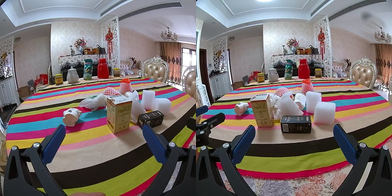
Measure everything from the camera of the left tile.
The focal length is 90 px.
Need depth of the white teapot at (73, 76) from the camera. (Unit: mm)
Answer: 879 mm
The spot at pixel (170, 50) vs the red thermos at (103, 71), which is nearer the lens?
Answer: the red thermos at (103, 71)
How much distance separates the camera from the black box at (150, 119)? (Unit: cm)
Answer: 23.6 cm
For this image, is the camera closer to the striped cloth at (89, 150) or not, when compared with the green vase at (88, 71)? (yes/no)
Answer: yes
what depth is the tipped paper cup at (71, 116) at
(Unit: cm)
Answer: 27.9 cm
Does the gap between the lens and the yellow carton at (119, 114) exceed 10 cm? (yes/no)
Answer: yes
